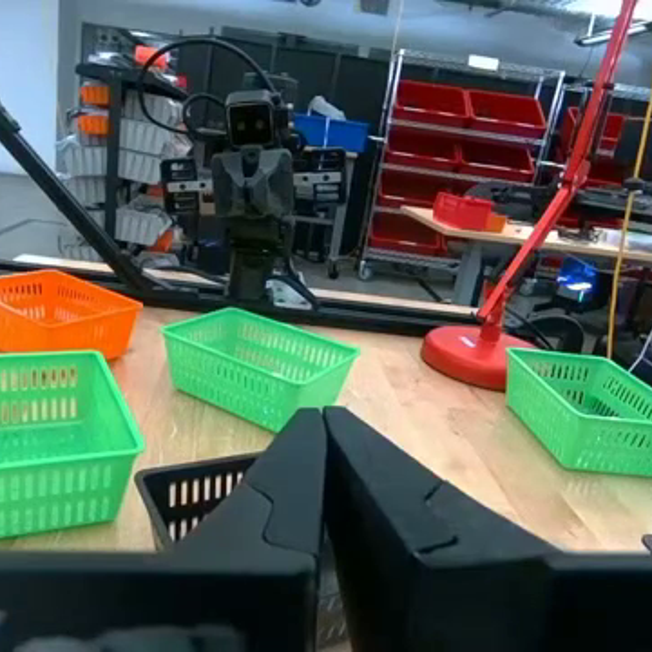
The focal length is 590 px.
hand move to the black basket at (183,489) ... Left 2.1 inches, down 5.5 inches and forward 6.8 inches
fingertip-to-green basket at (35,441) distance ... 14.1 inches
